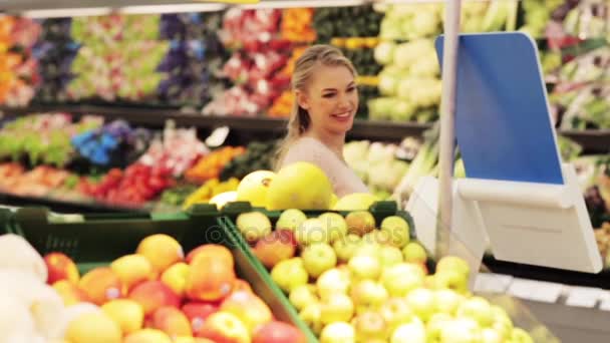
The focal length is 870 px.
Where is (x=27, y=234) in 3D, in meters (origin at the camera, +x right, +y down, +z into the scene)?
(-0.60, 0.14, 1.90)

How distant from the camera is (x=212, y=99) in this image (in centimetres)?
651

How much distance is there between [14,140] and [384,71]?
3494 mm

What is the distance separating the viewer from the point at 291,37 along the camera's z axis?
5996 mm

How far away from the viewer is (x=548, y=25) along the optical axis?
5195 millimetres

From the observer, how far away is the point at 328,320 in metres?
1.71

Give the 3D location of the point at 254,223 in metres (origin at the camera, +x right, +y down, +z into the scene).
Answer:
(-0.12, 0.12, 2.07)

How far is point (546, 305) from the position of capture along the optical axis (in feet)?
16.2

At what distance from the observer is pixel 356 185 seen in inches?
152

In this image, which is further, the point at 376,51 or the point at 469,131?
the point at 376,51

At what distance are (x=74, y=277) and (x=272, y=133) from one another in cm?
453

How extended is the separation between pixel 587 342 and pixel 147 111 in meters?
3.80

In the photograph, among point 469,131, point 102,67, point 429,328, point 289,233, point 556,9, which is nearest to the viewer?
point 429,328

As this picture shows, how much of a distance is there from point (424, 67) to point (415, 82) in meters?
0.11

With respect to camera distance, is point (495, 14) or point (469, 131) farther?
point (495, 14)

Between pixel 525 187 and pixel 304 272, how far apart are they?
73 cm

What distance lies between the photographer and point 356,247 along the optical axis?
1.96m

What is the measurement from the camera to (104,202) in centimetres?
689

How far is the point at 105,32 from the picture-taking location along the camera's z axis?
706cm

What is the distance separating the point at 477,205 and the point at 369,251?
615mm

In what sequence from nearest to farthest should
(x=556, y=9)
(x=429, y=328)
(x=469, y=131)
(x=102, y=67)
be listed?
1. (x=429, y=328)
2. (x=469, y=131)
3. (x=556, y=9)
4. (x=102, y=67)

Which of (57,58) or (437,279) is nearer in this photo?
(437,279)

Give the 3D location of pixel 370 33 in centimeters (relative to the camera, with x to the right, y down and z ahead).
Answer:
(43, -90, 570)
